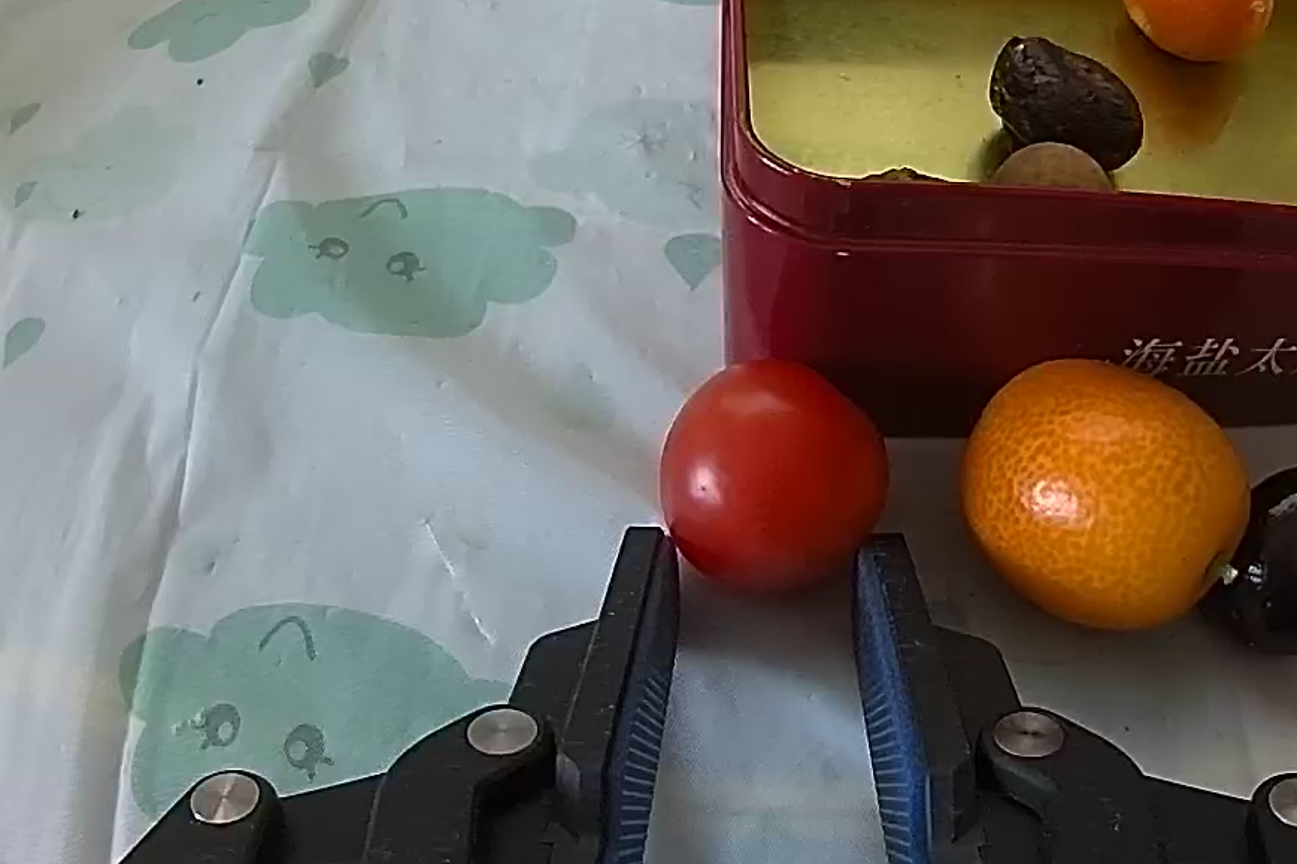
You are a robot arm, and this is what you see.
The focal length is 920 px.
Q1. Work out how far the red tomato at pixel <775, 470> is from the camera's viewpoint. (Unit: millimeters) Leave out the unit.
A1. 114

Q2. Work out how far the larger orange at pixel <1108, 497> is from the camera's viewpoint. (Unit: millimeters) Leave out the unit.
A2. 108

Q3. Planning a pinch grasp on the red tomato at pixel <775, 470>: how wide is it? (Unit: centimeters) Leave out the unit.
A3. 2.9

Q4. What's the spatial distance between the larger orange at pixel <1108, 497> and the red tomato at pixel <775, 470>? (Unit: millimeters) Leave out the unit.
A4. 42

